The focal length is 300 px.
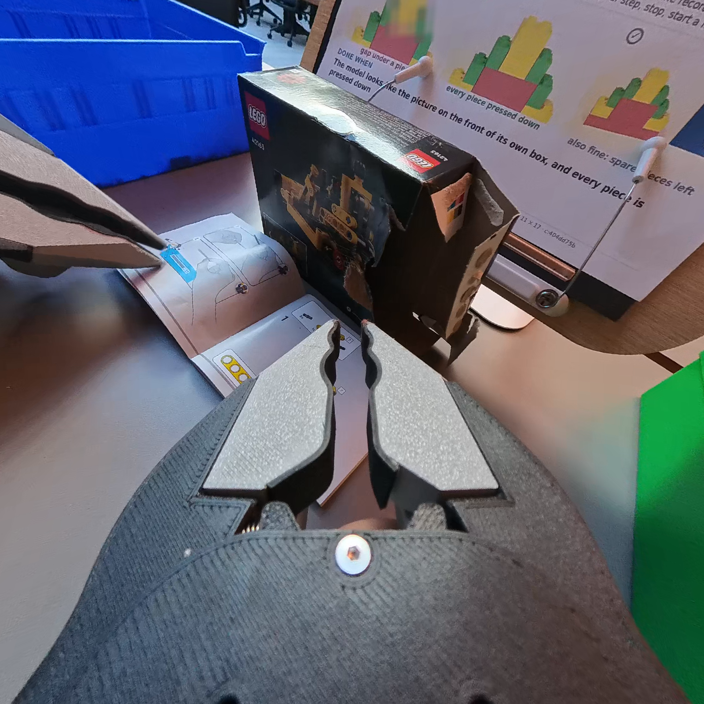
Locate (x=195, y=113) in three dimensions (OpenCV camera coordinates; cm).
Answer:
(-15.8, -24.1, 29.9)

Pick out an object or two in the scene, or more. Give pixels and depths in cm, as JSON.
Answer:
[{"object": "blue bin", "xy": [114, 95], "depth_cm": 24.2}, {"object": "wooden board", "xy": [587, 312], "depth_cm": 18.6}]

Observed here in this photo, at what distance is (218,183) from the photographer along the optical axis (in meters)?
0.322

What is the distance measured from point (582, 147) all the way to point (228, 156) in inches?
14.26

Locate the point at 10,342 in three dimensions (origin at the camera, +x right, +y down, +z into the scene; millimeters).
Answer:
(-205, -6, 177)

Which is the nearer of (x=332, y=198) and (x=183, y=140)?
(x=332, y=198)

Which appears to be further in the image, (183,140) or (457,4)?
(183,140)

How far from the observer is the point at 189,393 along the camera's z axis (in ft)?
0.587

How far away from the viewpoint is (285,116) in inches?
6.40

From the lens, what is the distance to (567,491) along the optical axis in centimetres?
18.5

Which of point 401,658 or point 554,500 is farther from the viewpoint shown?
point 554,500

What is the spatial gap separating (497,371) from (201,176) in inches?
14.23

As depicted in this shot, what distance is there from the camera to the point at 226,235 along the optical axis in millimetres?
236

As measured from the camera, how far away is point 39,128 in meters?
0.222

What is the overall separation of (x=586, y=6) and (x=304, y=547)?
0.280 metres

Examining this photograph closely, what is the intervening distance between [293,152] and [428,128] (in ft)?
0.335

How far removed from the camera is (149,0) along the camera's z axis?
14.04 inches

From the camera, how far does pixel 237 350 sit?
0.195 m
